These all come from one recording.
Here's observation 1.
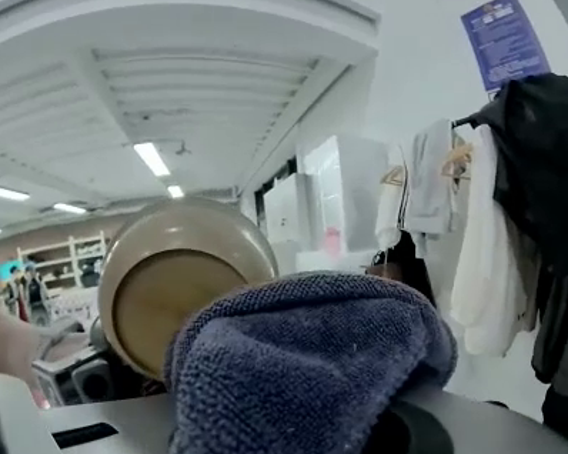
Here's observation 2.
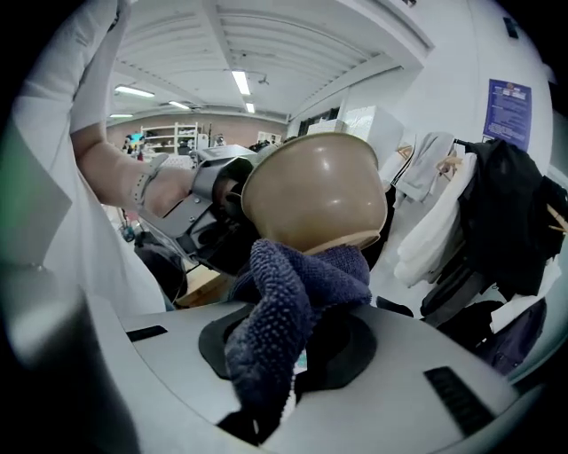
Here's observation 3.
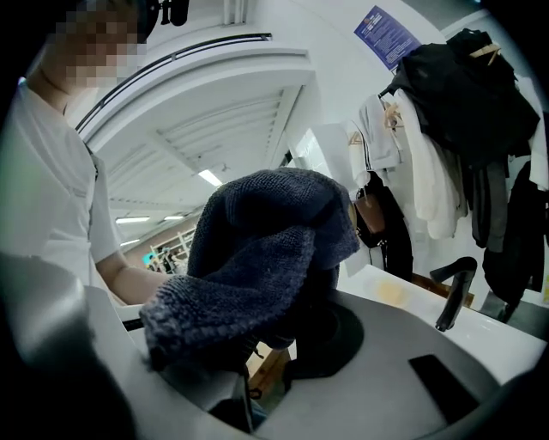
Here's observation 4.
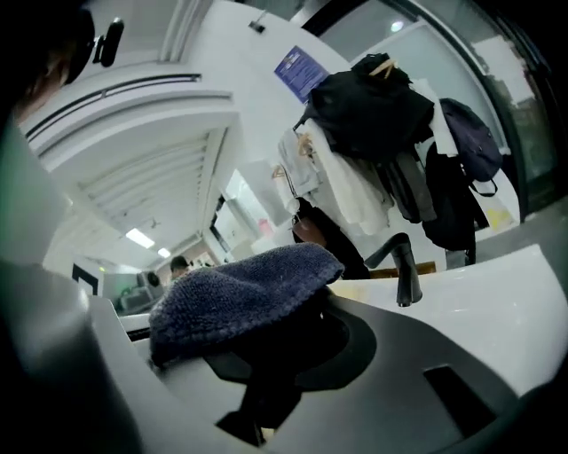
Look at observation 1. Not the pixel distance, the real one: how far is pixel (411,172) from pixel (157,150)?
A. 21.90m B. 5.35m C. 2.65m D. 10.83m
C
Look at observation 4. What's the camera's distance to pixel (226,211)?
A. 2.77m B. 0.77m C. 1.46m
C
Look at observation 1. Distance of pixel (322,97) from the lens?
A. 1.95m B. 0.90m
A
